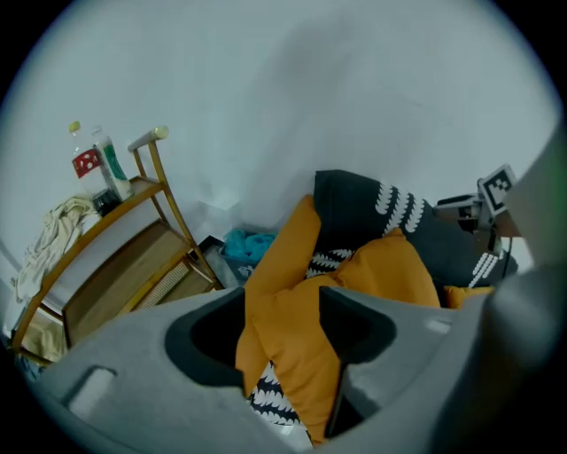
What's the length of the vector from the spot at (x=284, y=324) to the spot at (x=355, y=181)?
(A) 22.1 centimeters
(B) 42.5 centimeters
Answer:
(B)
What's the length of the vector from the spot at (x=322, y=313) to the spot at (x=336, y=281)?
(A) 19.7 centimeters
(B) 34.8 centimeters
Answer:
(A)
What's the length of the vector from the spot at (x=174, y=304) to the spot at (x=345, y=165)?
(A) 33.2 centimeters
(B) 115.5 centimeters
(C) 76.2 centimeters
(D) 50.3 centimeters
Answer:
(D)
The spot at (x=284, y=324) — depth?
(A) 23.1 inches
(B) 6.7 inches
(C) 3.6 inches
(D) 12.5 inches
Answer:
(B)
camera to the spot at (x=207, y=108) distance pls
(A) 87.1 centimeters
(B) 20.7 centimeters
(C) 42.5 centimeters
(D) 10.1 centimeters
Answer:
(C)
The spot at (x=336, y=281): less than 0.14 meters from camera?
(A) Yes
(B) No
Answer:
(B)
